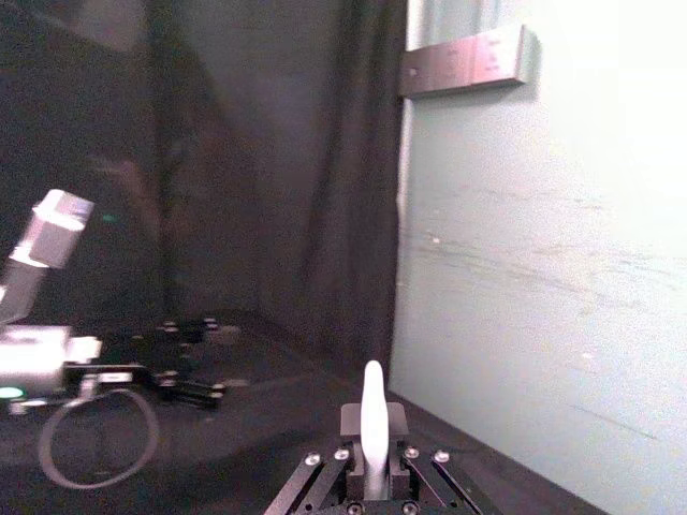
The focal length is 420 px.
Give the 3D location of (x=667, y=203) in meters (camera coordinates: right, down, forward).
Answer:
(0.463, -0.079, 0.598)

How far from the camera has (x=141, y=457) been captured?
0.432 m

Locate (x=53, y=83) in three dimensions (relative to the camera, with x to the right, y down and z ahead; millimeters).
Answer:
(-475, -288, 686)

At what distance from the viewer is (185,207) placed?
83.7 centimetres

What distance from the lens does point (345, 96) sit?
2.951 feet

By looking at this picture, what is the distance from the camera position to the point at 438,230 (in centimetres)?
90.5

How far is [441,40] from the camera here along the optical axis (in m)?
0.856

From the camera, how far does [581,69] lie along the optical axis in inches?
26.37

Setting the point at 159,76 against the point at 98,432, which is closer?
the point at 98,432

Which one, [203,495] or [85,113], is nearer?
[203,495]

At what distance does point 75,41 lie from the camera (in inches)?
27.10

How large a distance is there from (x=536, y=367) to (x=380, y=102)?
61.7 centimetres

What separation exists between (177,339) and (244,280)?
51.0cm

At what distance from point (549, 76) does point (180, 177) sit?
2.258 ft

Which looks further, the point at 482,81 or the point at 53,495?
the point at 482,81

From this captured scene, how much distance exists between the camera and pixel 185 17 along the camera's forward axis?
0.755 metres
